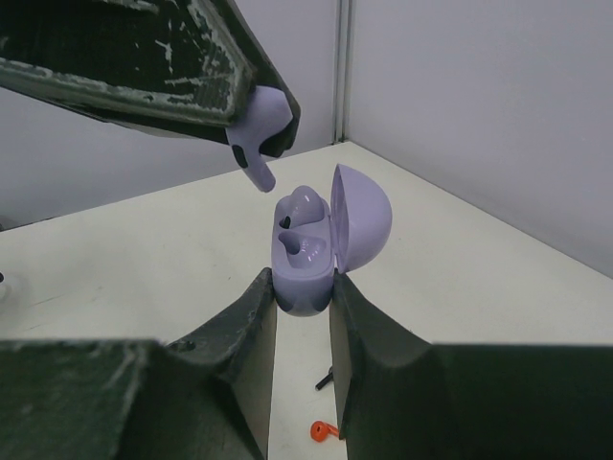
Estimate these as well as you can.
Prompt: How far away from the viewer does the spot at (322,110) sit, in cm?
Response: 89.3 cm

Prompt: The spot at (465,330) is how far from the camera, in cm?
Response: 42.0 cm

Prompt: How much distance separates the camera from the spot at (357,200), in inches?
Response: 4.6 in

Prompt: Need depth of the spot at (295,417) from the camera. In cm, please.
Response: 33.8 cm

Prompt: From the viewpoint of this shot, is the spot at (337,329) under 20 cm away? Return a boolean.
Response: true

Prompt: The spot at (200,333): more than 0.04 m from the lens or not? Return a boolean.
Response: true

